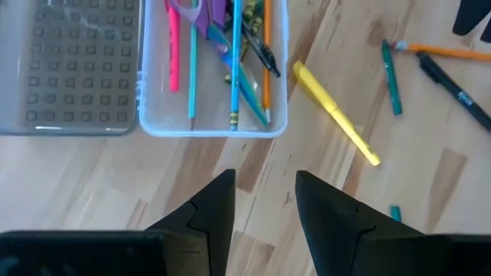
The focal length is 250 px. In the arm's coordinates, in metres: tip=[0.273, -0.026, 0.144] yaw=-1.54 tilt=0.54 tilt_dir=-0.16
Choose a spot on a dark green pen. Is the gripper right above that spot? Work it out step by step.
Dark green pen: pixel (391, 73)
Spot straight below the gripper: (242, 184)
Gap right in the picture ≈ 0.166 m
Gap up in the picture ≈ 0.121 m
Picture right, in the arm's axes = (cos(yaw), sin(yaw)) = (cos(-1.54), sin(-1.54)) = (0.031, -1.000)
Picture up, in the arm's axes = (-sin(yaw), cos(yaw)) = (1.000, 0.031)
Move = gap right × picture right + gap up × picture up = 0.166 × (0.031, -1.000) + 0.121 × (1.000, 0.031) = (0.126, -0.162) m
New position = tip + move = (0.273, -0.026) + (0.126, -0.162) = (0.399, -0.188) m
Length of the move = √(0.126² + (-0.162)²) = 0.205 m
Lined up (within 0.02 m)? 0.205 ≥ 0.02, so no
